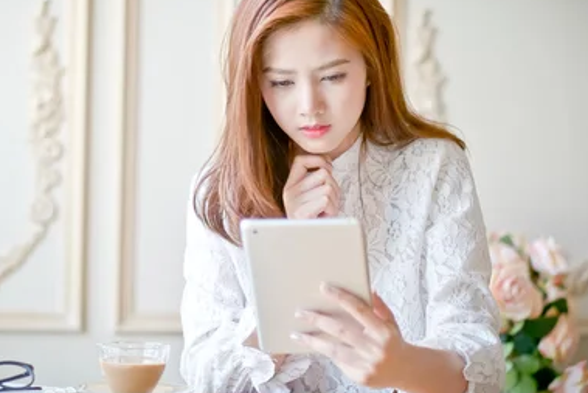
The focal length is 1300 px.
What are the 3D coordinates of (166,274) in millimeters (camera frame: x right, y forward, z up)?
(-370, 3780, -226)

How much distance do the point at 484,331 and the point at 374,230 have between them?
1.13ft

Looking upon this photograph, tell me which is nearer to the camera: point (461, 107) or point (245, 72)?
point (245, 72)

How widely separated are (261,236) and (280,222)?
0.04 m

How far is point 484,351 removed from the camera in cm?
195

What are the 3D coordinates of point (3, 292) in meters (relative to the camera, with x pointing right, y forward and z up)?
(-0.85, 3.76, -0.28)

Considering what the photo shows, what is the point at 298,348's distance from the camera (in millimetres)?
1814

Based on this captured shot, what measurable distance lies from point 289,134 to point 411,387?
1.87ft

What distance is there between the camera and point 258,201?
87.5 inches

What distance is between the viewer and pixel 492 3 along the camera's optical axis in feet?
12.5

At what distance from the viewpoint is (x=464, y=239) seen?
2135mm

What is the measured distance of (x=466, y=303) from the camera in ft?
6.75

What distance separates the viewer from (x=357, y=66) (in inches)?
86.0

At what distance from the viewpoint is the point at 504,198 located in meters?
3.82

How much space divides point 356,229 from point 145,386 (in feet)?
1.42

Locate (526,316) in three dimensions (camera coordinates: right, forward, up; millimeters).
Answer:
(580, 3293, -298)

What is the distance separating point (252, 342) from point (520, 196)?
1.91 meters

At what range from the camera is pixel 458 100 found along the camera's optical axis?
12.5 ft

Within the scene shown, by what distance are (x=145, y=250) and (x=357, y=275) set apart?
6.96 feet

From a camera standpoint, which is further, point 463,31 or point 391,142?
point 463,31

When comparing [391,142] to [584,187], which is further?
[584,187]
